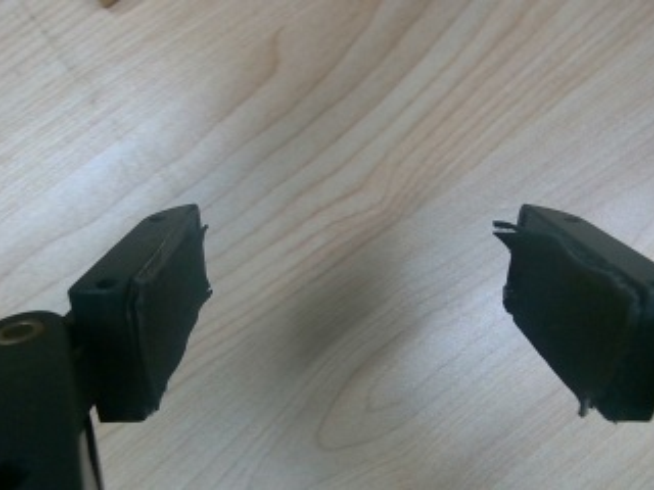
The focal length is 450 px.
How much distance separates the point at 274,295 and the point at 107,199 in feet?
0.230

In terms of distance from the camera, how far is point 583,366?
81 mm

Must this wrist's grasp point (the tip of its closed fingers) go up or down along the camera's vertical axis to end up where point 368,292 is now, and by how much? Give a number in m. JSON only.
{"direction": "down", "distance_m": 0.022}

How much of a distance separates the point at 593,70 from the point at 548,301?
12.2cm

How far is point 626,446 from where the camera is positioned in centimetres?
15.2

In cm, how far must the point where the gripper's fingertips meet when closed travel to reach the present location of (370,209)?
5.4

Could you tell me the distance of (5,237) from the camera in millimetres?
158

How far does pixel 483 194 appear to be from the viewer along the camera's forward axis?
0.161m

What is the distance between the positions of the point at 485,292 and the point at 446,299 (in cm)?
1.4

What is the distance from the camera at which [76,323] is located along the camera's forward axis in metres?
0.072

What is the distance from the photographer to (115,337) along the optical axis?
72 millimetres

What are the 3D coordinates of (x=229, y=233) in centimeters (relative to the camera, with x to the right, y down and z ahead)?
(-3.5, -0.4, 15.9)

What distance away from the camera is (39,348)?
6.6 cm

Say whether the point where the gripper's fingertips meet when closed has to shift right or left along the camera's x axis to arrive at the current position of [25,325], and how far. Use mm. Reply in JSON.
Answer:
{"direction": "left", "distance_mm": 53}

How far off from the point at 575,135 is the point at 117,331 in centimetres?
16.5

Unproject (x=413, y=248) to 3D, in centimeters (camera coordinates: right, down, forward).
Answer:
(3.1, 0.1, 15.9)

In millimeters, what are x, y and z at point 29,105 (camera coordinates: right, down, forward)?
(-110, -52, 163)

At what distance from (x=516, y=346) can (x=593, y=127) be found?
0.283 ft

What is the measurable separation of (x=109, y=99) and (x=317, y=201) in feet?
0.283

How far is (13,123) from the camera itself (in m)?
0.162

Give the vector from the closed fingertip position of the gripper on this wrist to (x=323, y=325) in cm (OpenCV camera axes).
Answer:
(-0.6, 3.3, 4.8)

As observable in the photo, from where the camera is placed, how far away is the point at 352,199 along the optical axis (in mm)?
161
